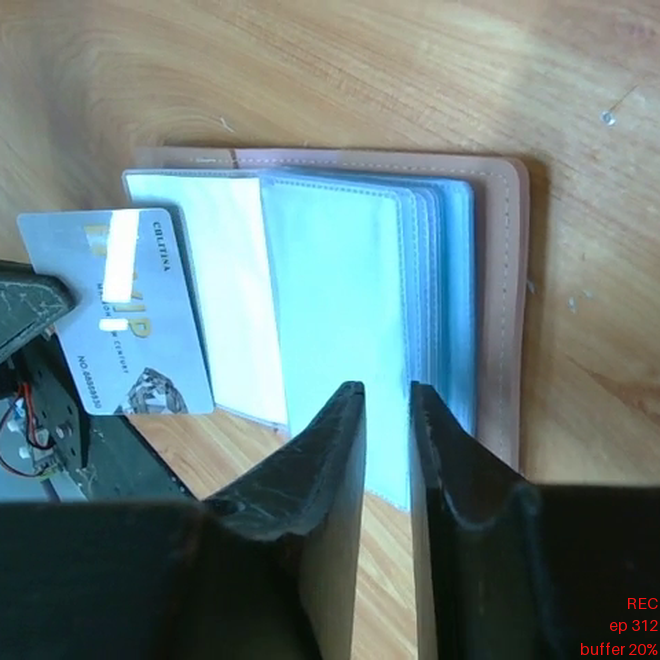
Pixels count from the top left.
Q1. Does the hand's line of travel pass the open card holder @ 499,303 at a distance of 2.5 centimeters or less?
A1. No

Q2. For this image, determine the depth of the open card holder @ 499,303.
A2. 14 centimeters from the camera.

